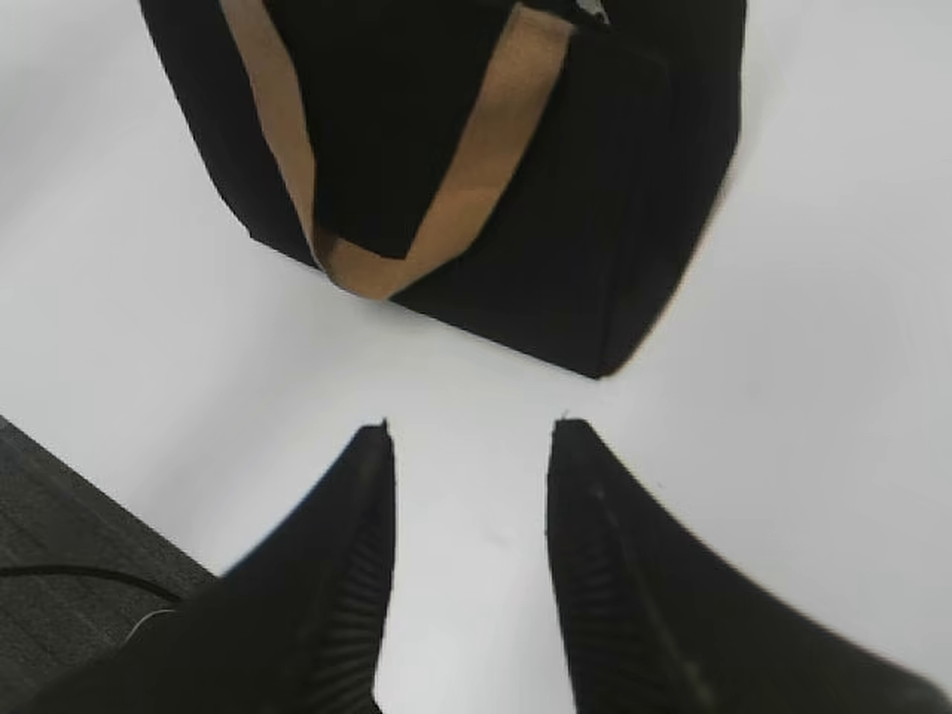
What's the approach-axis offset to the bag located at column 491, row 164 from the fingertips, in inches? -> It's 7.8 inches.
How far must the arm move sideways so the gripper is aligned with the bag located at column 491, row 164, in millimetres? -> 12 millimetres right, roughly.
